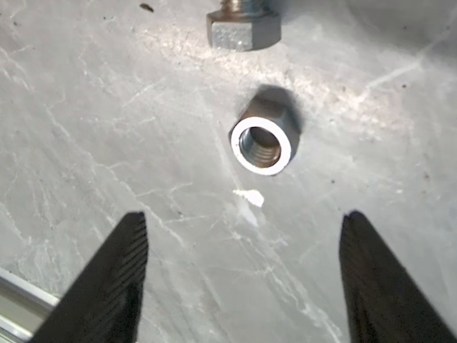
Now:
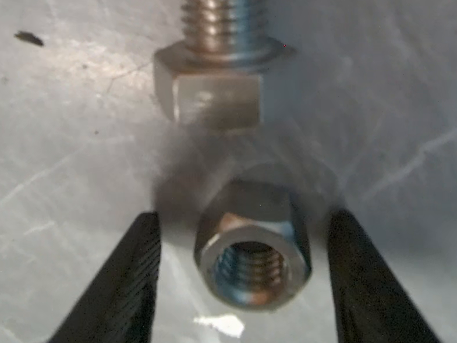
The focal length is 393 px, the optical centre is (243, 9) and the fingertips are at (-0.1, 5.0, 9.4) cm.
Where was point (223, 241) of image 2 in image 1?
[244, 125]
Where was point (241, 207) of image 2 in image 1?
[257, 110]
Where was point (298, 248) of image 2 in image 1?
[287, 134]
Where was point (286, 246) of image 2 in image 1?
[280, 132]
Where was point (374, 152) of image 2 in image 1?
[339, 86]
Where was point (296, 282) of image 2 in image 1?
[286, 156]
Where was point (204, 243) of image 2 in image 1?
[234, 128]
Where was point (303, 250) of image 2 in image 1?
[292, 139]
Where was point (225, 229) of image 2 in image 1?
[246, 120]
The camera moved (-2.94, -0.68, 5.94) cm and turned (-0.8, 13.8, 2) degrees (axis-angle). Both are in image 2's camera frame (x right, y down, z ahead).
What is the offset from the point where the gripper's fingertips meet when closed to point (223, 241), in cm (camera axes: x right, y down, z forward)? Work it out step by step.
Match in image 1: (244, 125)
Lens distortion: small
Without the rotation = (244, 125) rotated by (0.8, -13.8, -2) degrees = (152, 124)
Shift in y = 124 − 241 = -117 px
Pixels from centre = 124 − 9 = 115 px
Depth = (focal length × move down − pixels from centre × move ahead) ÷ shift = (393 × (-0.68) − 115 × 5.94) ÷ (-117) = (-267.24 − 683.1) ÷ (-117) = -950.34 ÷ (-117) = 8.1 cm
Right of the camera ≈ -0.4 cm
Down from the camera ≈ 4.5 cm
Offset = (right, down, depth) − fingertips = (-0.4, 4.5, 8.1) − (-0.1, 5.0, 9.4) = (-0.3, -0.5, -1.3) cm
Between the fingers? maybe
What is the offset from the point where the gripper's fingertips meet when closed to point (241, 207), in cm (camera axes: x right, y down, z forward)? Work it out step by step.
Match in image 1: (257, 110)
Lens distortion: small
Without the rotation = (257, 110) rotated by (0.8, -13.8, -2) degrees = (165, 107)
Shift in y = 107 − 207 = -100 px
Pixels from centre = 107 − 9 = 98 px
Depth = (focal length × move down − pixels from centre × move ahead) ÷ shift = (393 × (-0.68) − 98 × 5.94) ÷ (-100) = (-267.24 − 582.12) ÷ (-100) = -849.36 ÷ (-100) = 8.5 cm
Right of the camera ≈ 0.0 cm
Down from the camera ≈ 4.0 cm
Offset = (right, down, depth) − fingertips = (0.0, 4.0, 8.5) − (-0.1, 5.0, 9.4) = (0.1, -1.0, -0.9) cm
Between the fingers? maybe
